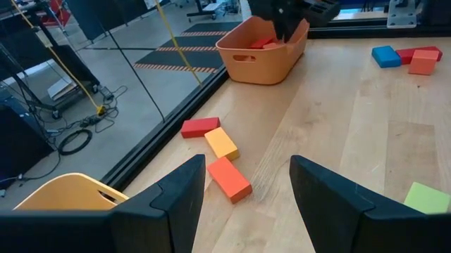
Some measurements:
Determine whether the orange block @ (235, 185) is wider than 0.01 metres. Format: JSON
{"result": true}

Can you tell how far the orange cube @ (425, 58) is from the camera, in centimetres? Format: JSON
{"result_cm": 35.4}

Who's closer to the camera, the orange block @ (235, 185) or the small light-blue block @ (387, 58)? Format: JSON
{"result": "orange block"}

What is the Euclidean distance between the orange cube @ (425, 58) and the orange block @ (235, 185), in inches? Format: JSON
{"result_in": 14.1}

